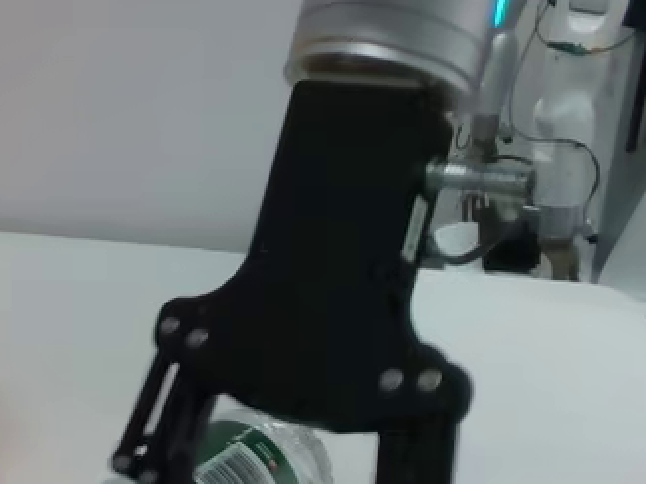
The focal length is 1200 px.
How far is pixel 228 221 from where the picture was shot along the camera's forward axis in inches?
32.58

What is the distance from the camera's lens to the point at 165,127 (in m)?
0.803

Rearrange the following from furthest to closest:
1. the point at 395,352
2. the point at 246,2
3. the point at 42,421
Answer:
1. the point at 246,2
2. the point at 42,421
3. the point at 395,352

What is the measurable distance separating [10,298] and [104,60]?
18.0 cm

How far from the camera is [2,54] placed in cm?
78.1

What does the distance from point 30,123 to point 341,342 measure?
1.721 feet

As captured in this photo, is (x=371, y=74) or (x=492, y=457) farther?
(x=492, y=457)

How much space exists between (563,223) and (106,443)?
148.5 centimetres

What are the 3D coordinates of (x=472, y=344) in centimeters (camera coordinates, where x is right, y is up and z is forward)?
(8.4, -5.8, 69.9)

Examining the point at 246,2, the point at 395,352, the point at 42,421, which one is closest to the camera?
the point at 395,352

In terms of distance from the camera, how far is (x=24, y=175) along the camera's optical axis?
810 millimetres

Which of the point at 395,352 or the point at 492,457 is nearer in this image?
the point at 395,352

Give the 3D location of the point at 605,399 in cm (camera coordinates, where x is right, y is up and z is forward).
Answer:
(14.5, -8.2, 64.8)

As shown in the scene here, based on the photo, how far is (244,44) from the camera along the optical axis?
786mm

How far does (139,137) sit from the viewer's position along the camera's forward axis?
80.5cm

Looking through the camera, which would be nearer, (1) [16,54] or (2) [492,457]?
(2) [492,457]

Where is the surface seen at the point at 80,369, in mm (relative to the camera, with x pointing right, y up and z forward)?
(-127, -67, 622)

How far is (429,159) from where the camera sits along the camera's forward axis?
345 mm

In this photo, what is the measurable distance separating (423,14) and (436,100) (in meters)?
0.025

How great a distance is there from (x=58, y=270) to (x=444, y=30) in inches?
17.70

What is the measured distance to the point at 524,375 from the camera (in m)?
0.665

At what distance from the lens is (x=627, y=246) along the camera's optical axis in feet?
6.980

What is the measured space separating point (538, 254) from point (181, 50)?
1379mm
